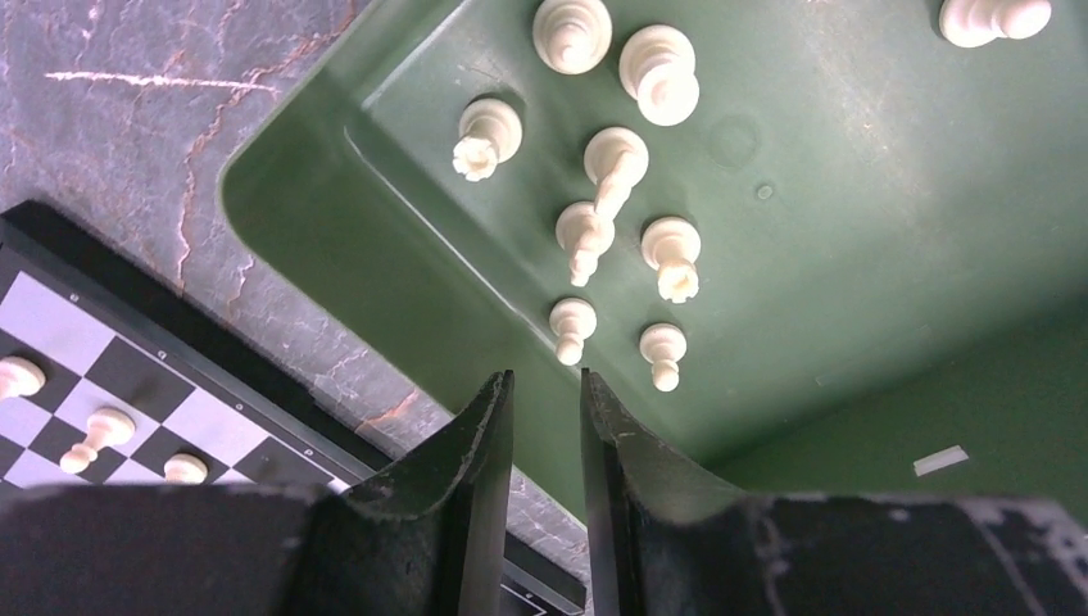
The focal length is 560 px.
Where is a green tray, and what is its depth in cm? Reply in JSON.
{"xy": [870, 167], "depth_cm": 15.6}
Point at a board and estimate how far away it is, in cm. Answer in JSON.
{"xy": [130, 352], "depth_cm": 19.7}
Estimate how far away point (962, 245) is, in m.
0.167
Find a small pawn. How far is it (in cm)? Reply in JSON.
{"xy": [572, 320], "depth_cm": 18.6}
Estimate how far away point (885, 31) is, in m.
0.137
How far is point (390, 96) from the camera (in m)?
0.155
